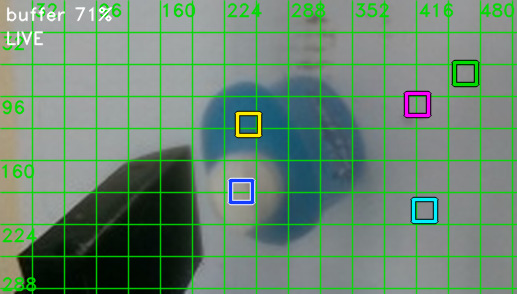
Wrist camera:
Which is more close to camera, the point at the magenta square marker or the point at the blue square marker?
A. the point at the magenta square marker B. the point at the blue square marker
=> B
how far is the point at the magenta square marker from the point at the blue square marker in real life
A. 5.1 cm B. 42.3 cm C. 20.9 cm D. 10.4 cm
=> C
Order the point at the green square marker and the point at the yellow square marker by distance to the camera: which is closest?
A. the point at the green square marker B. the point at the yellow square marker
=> B
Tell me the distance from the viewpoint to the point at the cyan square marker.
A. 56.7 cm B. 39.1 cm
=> B
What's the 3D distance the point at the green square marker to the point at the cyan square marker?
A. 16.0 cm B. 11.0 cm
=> B
